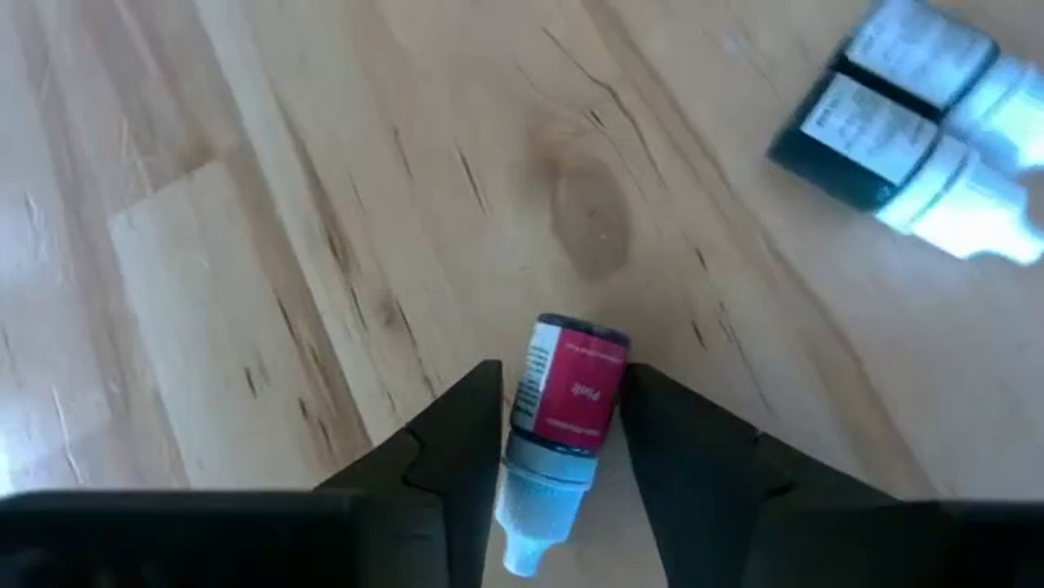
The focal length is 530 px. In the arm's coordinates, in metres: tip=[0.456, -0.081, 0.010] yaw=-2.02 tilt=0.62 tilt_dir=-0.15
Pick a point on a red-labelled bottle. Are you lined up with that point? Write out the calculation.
Red-labelled bottle: pixel (561, 428)
Where the gripper would land if it went straight down: (574, 390)
Error right in the picture ≈ 0.000 m
Error up in the picture ≈ -0.008 m
Picture right, in the arm's axes = (cos(yaw), sin(yaw)) = (cos(-2.02), sin(-2.02)) = (-0.434, -0.901)
Picture up, in the arm's axes = (-sin(yaw), cos(yaw)) = (0.901, -0.434)
Move = error right * picture right + error up * picture up = 0.000 * (-0.434, -0.901) + (-0.008) * (0.901, -0.434) = (-0.007, 0.003) m
New position = tip + move = (0.456, -0.081) + (-0.007, 0.003) = (0.449, -0.078) m
Length of the move = sqrt((-0.007)^2 + 0.003^2) = 0.008 m
Lined up (within 0.02 m)? 0.008 < 0.02, so yes
